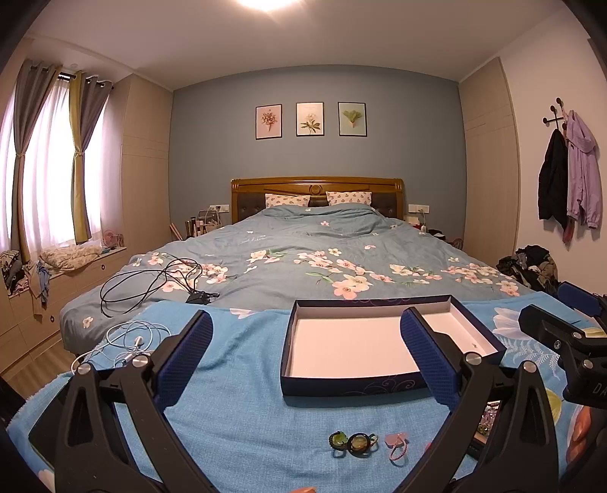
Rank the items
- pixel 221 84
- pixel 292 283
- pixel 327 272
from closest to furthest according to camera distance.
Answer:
pixel 292 283 < pixel 327 272 < pixel 221 84

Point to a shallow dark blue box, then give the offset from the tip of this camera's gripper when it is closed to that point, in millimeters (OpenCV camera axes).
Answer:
(357,387), offset (55, 117, 81)

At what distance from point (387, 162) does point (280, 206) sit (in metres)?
1.206

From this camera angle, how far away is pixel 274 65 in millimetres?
2053

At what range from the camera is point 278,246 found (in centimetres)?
103.3

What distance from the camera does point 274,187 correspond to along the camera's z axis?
91.43 inches

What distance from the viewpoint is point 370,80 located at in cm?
203.9

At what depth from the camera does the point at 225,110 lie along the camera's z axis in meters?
2.258

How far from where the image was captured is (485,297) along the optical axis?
0.560 meters

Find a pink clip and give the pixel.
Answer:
[397, 446]

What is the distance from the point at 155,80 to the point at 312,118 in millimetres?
1971

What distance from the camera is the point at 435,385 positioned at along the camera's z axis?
6.6 cm

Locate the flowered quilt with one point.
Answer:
(323, 258)

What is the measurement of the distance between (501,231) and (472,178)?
29.72 inches

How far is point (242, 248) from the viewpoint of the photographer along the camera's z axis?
3.660ft

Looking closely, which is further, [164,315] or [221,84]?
[221,84]

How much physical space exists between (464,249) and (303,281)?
249.2cm

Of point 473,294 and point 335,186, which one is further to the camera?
point 335,186

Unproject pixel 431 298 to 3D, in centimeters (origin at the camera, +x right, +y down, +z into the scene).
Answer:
(23.3, 10.0, 38.1)

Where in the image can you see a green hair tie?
(353, 444)

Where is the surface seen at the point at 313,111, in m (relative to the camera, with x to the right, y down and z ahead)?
(0.074, -1.414, 2.191)
